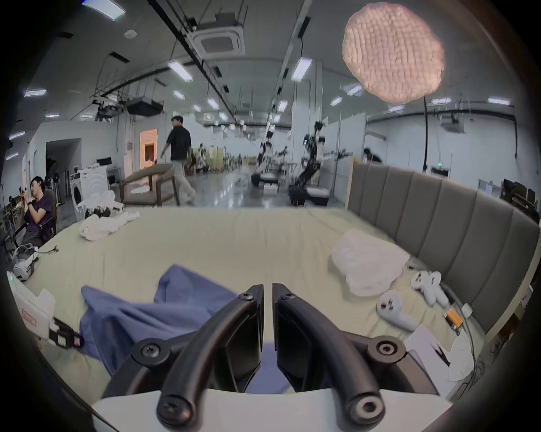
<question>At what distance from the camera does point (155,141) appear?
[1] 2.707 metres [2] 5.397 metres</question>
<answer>[2]</answer>
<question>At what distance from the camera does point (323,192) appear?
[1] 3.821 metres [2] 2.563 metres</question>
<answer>[2]</answer>
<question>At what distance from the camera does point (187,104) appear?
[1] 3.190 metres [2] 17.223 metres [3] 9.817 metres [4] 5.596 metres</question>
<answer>[4]</answer>
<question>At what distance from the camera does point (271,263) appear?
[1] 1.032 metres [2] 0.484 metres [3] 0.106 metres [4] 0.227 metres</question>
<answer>[2]</answer>
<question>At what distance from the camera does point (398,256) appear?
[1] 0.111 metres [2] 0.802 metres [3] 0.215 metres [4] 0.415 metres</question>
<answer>[4]</answer>
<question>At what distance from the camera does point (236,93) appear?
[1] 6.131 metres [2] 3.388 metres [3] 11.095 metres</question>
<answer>[1]</answer>
